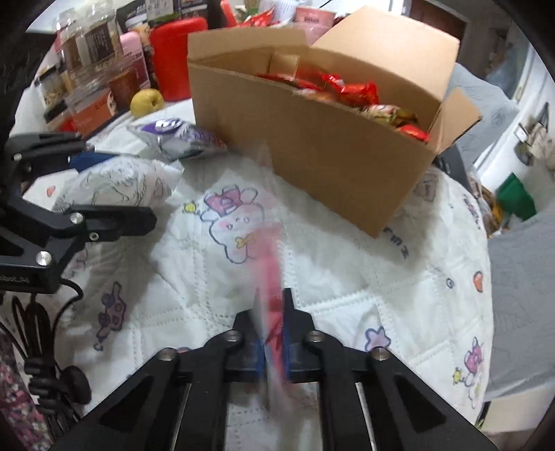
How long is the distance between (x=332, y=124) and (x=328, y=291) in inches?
4.14

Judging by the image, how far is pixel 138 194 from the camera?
0.099m

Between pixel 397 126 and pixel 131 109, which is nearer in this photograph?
pixel 397 126

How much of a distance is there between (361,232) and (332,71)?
11.32 inches

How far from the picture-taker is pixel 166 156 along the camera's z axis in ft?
0.622

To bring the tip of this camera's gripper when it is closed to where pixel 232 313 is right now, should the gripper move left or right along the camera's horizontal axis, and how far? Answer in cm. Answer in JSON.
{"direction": "left", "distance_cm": 2.6}

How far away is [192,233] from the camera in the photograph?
0.151 m

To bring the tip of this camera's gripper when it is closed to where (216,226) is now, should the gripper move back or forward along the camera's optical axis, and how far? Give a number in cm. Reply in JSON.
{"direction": "forward", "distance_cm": 2.6}

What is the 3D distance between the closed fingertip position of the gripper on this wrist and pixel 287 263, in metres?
0.025

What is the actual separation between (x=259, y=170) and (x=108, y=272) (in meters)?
0.160

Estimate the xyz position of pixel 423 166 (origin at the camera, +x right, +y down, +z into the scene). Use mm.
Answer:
(84, -39, 93)

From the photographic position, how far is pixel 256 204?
0.168 m

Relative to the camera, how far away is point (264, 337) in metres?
0.083

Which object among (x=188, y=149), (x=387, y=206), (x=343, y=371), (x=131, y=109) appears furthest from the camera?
(x=131, y=109)

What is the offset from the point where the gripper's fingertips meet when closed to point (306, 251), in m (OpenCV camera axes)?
(0.022, -0.026, 0.020)

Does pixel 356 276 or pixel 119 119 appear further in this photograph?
pixel 119 119

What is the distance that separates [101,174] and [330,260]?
151 mm

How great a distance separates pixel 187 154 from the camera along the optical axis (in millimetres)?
172

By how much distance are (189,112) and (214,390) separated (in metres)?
0.306

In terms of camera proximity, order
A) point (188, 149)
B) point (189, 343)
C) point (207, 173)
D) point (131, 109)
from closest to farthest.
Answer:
1. point (189, 343)
2. point (188, 149)
3. point (207, 173)
4. point (131, 109)

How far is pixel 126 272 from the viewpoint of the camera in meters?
0.133

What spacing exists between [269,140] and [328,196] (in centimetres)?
6.4

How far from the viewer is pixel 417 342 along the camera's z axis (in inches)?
4.49

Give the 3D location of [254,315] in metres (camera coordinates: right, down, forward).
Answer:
(-0.009, 0.036, 0.094)

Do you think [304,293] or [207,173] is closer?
[304,293]

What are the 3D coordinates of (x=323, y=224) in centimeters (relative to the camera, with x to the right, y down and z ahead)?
(3.9, -1.0, 16.2)

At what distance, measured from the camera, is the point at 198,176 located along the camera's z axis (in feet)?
0.605
